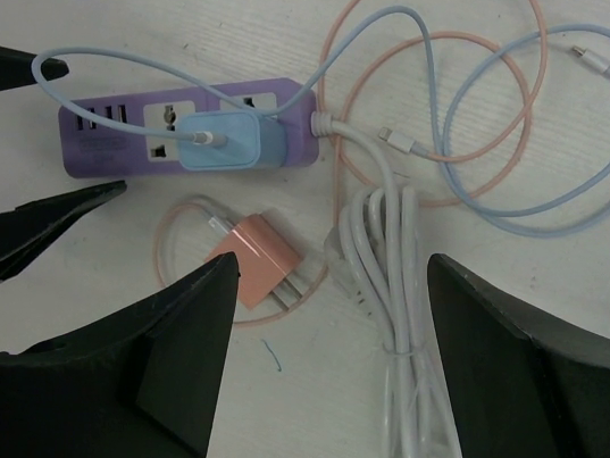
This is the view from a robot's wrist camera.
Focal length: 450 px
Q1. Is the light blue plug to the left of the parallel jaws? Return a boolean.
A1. true

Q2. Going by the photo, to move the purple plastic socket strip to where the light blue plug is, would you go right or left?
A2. right

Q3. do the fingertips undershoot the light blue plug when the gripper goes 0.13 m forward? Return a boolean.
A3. false

